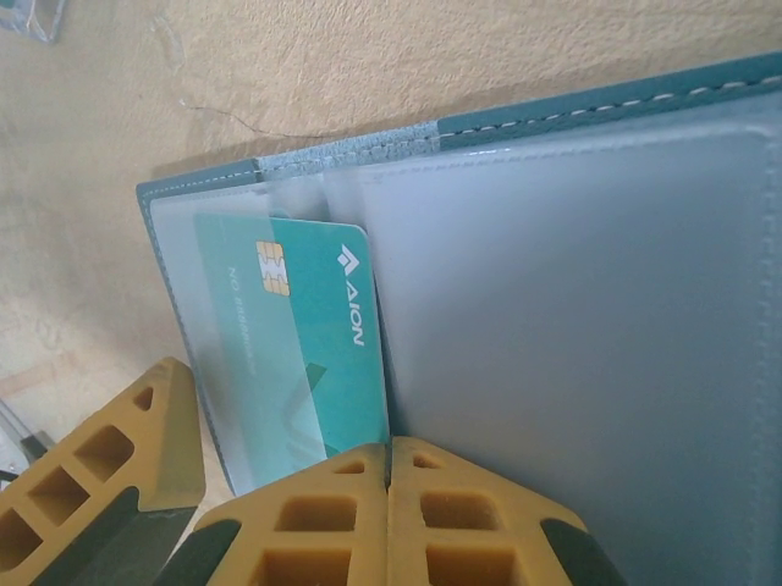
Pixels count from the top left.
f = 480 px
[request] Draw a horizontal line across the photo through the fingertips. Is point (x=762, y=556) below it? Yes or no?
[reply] Yes.
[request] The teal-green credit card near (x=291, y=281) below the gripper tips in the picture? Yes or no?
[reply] No.
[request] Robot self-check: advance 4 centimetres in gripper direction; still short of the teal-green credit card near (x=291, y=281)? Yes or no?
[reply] no
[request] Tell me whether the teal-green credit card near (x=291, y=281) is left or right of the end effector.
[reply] Left, that's it.
